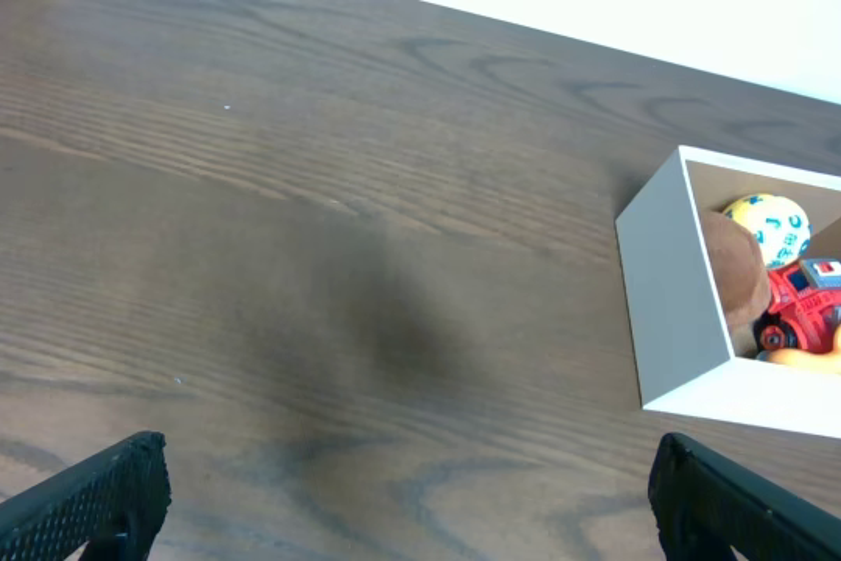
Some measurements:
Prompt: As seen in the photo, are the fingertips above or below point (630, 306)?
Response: below

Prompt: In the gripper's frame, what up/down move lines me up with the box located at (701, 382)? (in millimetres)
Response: 140 millimetres down

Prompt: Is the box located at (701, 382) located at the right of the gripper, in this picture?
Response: yes

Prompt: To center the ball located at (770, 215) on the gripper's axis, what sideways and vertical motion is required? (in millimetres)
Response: 290 millimetres right, then 56 millimetres down

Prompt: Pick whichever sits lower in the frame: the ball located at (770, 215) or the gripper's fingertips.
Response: the gripper's fingertips

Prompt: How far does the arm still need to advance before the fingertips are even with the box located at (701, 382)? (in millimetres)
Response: 207 millimetres

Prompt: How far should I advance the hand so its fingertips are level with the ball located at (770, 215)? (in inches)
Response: 12.2 inches

